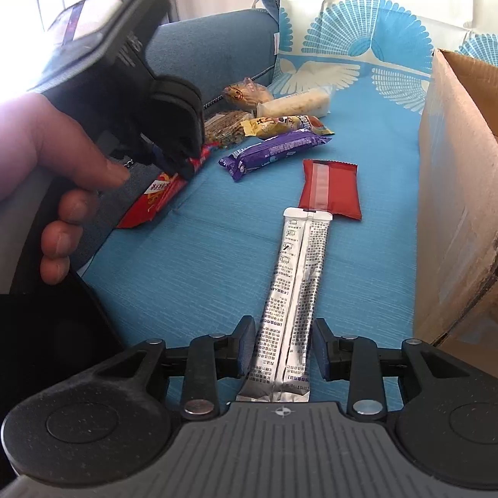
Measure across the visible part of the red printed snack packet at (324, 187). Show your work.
Physical span ≈ 5.1 cm
Opposite edges: (304, 186), (357, 191)
Apparent span = √((357 − 304)² + (191 − 186)²) = 53 px
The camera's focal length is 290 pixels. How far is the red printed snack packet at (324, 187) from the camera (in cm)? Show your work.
Distance from the camera = focal length × physical span ÷ apparent span = 290 × 5.1 ÷ 53 = 27.9 cm
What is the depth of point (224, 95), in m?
0.370
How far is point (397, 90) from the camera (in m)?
0.455
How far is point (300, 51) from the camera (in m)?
0.495
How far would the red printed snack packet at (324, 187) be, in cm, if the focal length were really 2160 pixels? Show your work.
Distance from the camera = focal length × physical span ÷ apparent span = 2160 × 5.1 ÷ 53 = 207.8 cm
